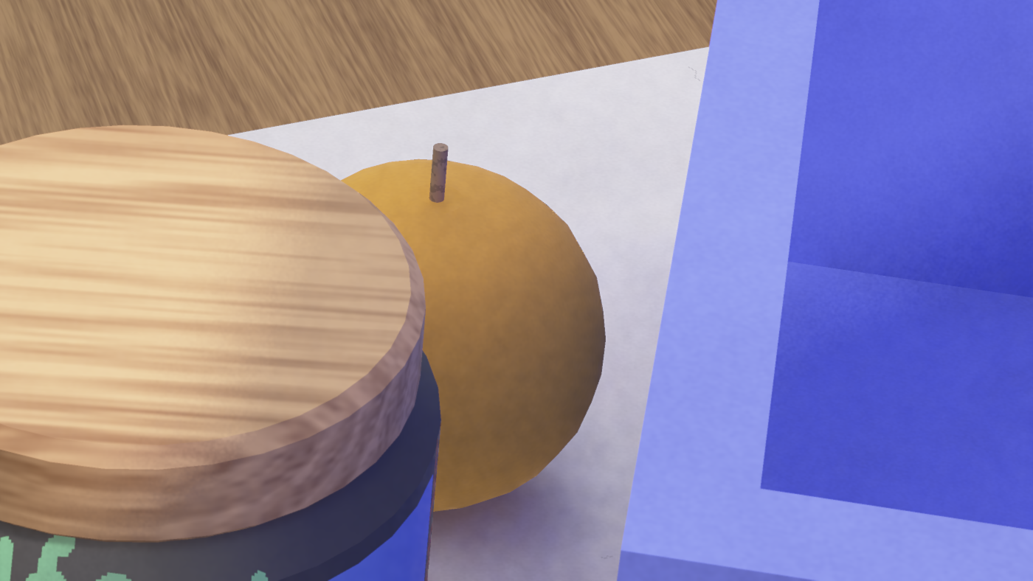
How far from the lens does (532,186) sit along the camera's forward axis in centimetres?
61.1

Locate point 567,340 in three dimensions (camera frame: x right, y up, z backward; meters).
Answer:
(0.008, -0.008, -0.502)

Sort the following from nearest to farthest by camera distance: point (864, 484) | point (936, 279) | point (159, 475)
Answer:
point (159, 475), point (864, 484), point (936, 279)

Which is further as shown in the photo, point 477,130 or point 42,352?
point 477,130

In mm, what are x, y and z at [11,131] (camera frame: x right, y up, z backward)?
(-380, 120, -2297)

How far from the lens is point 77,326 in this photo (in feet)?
1.231

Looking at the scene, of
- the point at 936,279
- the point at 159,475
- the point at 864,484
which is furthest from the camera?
the point at 936,279

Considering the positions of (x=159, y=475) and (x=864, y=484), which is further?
(x=864, y=484)

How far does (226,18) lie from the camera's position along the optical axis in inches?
96.59

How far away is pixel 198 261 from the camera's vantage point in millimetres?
388

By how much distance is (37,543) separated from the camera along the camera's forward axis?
366 millimetres

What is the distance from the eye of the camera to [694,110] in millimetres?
639

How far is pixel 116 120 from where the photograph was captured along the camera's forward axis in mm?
2320

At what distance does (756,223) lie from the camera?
0.304 meters

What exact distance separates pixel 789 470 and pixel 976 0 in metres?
0.092

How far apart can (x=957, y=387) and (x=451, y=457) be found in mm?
113

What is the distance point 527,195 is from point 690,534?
25.4 cm

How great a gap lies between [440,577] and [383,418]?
0.462 feet

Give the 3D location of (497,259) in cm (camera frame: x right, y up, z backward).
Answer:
(-0.3, 0.5, -49.8)

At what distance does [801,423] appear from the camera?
0.551m

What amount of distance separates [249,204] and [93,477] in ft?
0.181

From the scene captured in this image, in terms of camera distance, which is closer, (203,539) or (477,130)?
(203,539)
